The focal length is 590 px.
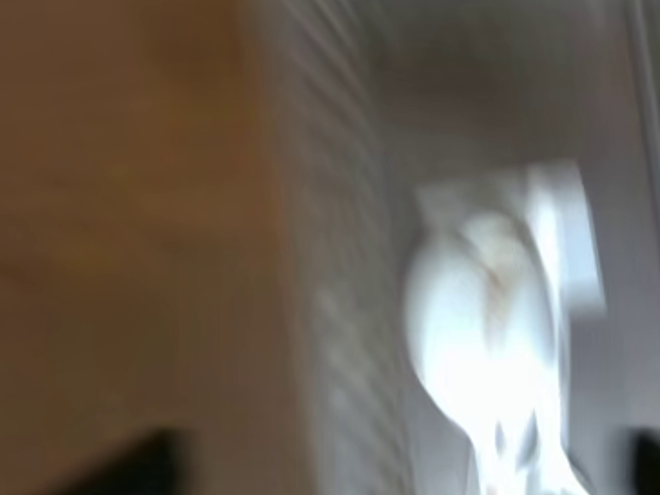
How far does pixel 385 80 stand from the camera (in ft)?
0.727

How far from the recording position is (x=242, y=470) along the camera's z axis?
0.786 ft

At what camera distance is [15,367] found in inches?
10.16

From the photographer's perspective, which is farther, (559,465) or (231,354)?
(231,354)

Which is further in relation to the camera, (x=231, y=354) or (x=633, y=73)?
(x=231, y=354)

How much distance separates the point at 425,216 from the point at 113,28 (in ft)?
0.474

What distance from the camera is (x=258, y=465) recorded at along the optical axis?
23.8 centimetres

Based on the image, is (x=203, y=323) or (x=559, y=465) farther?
(x=203, y=323)

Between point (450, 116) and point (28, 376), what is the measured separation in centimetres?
20.1

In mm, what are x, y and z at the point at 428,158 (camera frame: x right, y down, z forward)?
(37, -33, 219)

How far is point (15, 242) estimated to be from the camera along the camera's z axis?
25.6cm

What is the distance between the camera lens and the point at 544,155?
210mm

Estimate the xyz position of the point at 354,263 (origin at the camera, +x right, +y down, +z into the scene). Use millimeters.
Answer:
(10, 6, 227)

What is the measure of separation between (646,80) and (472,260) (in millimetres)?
90

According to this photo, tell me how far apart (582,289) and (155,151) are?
17.3 cm

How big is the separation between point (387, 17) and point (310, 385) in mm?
144

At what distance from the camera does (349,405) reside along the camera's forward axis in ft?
0.753

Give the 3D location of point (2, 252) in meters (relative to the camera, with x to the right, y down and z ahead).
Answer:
(-0.133, 0.002, 0.257)

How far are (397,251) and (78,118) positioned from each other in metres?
0.139

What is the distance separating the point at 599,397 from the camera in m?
0.208

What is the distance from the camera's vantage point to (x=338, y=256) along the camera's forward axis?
0.228 meters
